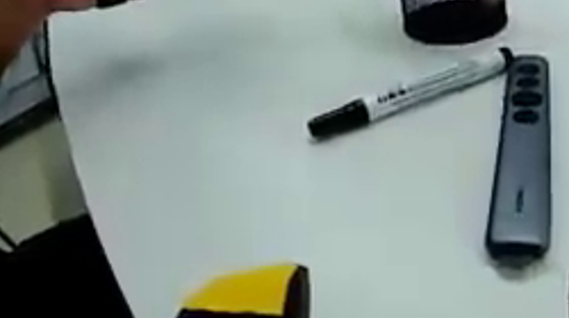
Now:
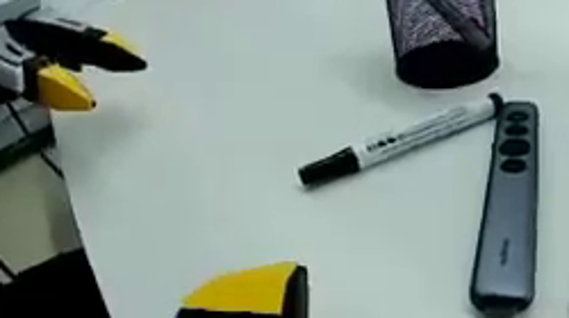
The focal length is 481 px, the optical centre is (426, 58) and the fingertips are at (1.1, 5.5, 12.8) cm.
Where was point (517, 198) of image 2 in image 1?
[530, 148]
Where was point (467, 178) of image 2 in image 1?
[479, 128]
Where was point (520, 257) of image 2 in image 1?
[534, 205]
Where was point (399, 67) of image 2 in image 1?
[407, 23]
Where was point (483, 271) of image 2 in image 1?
[498, 219]
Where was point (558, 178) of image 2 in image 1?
out of view
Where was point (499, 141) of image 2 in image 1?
[511, 93]
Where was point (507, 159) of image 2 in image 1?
[519, 110]
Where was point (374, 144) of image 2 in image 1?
[384, 96]
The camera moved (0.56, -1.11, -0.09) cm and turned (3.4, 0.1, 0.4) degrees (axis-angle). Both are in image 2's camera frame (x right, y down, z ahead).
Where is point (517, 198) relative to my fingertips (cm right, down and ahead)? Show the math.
In image 1: (530, 148)
Lens distortion: too large to triangulate
Estimated depth ≈ 21.0 cm
Right of the camera ≈ 4.1 cm
Down from the camera ≈ 6.4 cm
Offset = (right, down, depth) − fingertips = (4.1, 6.4, 21.0) − (1.1, 5.5, 12.8) = (3.0, 0.9, 8.2) cm
Would closing now pinch that exact spot? no
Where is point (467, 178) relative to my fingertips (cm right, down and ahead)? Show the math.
In image 1: (479, 128)
Lens distortion: too large to triangulate
Estimated depth ≈ 25.1 cm
Right of the camera ≈ 2.2 cm
Down from the camera ≈ 6.4 cm
Offset = (right, down, depth) − fingertips = (2.2, 6.4, 25.1) − (1.1, 5.5, 12.8) = (1.1, 0.9, 12.3) cm
Would closing now pinch that exact spot? no
